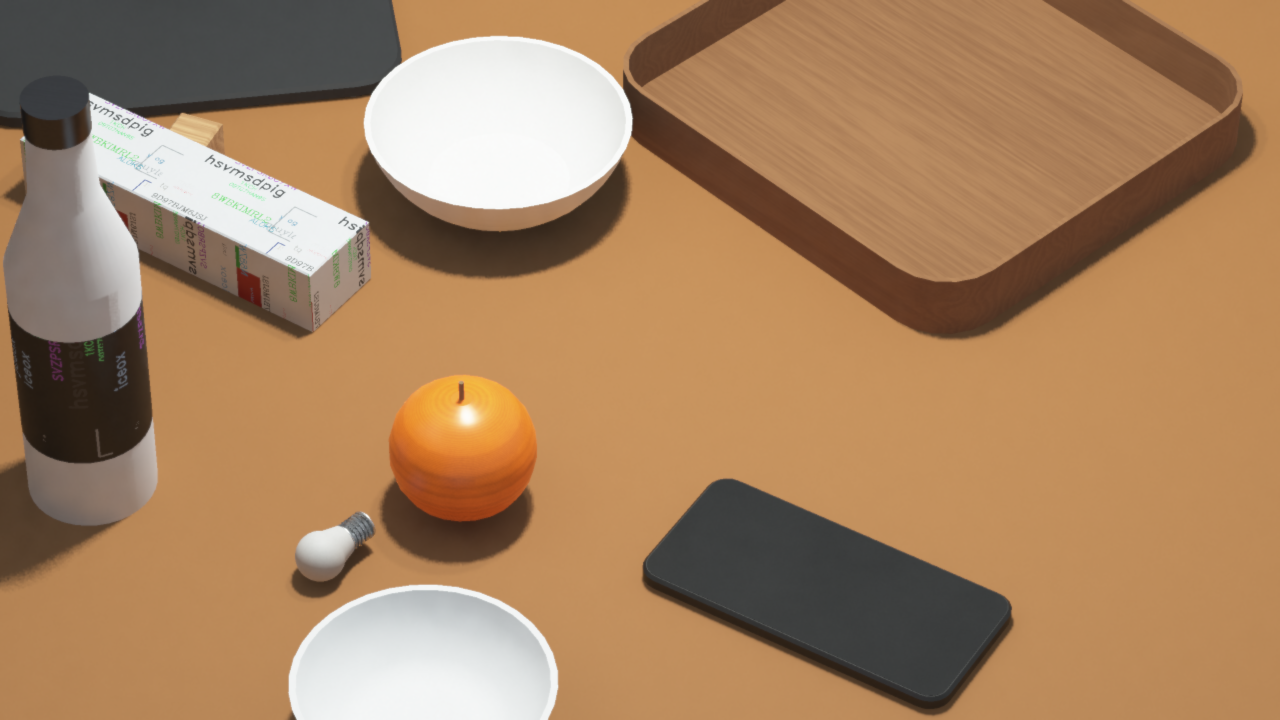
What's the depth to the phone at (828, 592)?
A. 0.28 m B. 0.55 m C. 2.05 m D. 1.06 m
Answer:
C. 2.05 m
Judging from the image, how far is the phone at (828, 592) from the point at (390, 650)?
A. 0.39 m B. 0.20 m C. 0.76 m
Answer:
B. 0.20 m
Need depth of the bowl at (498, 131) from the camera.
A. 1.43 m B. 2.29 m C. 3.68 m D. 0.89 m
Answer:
B. 2.29 m
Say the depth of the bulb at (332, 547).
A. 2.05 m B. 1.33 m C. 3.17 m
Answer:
A. 2.05 m
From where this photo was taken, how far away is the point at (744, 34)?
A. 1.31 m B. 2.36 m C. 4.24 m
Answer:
B. 2.36 m
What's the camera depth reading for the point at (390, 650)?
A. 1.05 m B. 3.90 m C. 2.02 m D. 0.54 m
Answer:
C. 2.02 m
